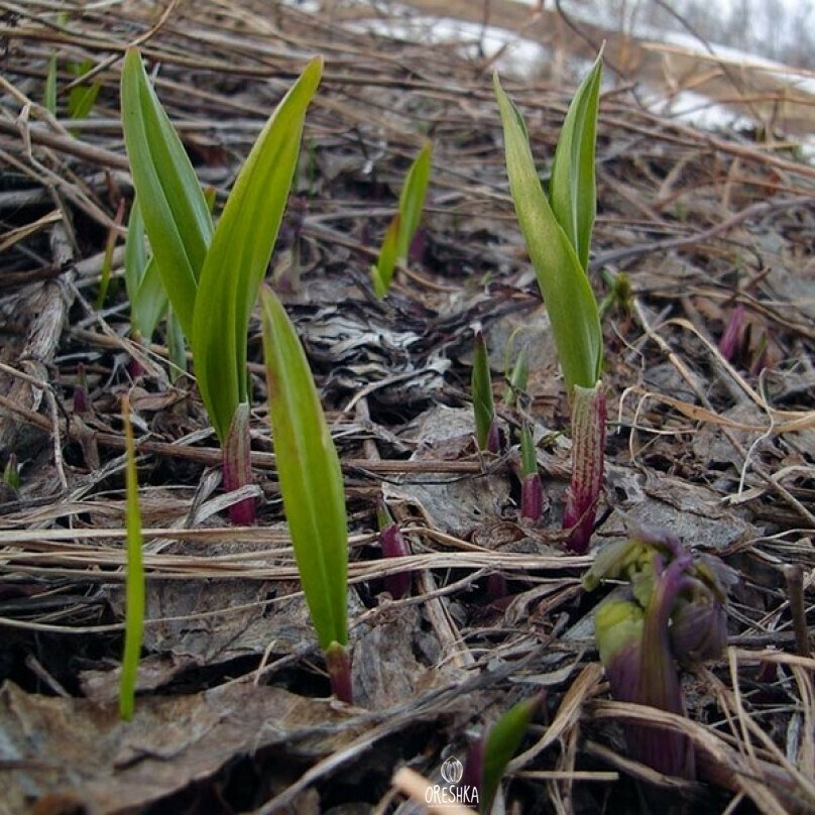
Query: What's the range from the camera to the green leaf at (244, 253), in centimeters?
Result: approximately 29.7 cm
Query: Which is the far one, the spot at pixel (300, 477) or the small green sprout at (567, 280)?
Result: the small green sprout at (567, 280)
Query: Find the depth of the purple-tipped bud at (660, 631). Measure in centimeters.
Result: approximately 26.1 cm
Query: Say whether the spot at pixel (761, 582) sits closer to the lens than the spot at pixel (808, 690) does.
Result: no
